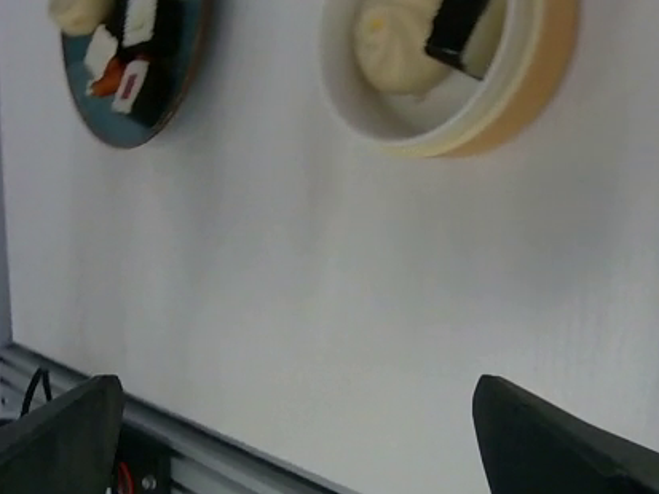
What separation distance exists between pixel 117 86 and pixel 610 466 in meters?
0.489

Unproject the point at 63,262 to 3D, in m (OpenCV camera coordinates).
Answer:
(-0.288, 0.016, 0.664)

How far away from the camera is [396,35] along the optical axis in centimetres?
30.3

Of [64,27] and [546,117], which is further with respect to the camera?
[64,27]

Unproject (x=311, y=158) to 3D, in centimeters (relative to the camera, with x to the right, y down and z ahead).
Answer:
(-1.2, -5.6, 40.9)

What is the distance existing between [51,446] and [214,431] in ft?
1.359

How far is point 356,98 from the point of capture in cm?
33.0

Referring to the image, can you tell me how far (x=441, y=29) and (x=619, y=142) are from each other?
93 mm

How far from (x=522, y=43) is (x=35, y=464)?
23.9cm

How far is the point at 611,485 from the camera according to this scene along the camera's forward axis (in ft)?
0.269

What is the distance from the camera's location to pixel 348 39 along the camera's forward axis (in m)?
0.335

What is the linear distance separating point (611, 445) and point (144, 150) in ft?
1.651

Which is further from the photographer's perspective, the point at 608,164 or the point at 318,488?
the point at 318,488

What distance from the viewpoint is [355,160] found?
0.385 m

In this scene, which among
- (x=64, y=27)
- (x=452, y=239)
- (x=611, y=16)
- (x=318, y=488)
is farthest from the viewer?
(x=64, y=27)

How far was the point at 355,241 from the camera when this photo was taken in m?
0.387

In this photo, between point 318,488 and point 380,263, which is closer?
point 380,263

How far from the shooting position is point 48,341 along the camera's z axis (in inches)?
27.63

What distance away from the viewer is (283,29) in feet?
1.379

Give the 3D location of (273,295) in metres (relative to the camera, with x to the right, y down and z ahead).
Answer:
(-0.040, 0.035, 0.439)

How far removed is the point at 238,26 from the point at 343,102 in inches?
6.54

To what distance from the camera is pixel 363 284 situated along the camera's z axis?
15.15 inches

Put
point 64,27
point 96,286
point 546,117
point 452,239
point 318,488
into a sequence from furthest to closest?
point 96,286, point 64,27, point 318,488, point 452,239, point 546,117
